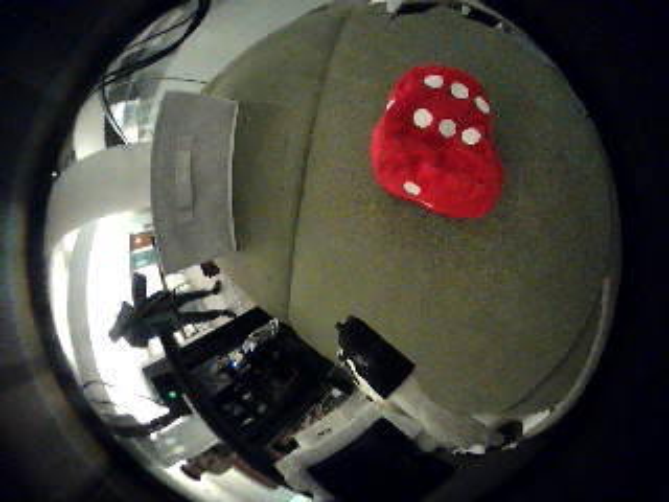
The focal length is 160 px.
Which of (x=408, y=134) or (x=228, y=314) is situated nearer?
(x=408, y=134)

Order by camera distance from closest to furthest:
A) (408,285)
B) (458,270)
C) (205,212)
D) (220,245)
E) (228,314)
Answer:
(458,270) → (408,285) → (205,212) → (220,245) → (228,314)

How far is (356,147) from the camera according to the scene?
157 millimetres

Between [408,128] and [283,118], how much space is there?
0.22 m

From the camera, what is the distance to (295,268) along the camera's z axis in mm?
252

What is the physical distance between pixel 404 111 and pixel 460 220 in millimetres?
110

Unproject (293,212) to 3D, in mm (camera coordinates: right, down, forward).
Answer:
(-56, -51, 227)

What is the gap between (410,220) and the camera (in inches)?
5.79

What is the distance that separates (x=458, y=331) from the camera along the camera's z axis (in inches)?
5.41

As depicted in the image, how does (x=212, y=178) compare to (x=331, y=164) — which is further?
(x=212, y=178)

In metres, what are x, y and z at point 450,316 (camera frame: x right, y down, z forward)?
(0.136, 0.080, 0.141)

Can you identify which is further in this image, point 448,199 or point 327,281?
point 327,281

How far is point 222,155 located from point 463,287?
0.43 meters

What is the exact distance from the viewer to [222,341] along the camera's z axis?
12.20 inches

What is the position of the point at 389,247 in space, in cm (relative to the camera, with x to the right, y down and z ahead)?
(6.4, 0.1, 16.5)

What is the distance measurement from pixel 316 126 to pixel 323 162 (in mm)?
53

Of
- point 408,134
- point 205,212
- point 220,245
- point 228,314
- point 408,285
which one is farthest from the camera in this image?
point 228,314

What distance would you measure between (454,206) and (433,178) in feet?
0.07

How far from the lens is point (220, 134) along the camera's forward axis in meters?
0.22

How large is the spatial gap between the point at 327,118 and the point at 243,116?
0.23 meters

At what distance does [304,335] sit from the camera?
11.74 inches

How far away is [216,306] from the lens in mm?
2347

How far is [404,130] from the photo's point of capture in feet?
0.24
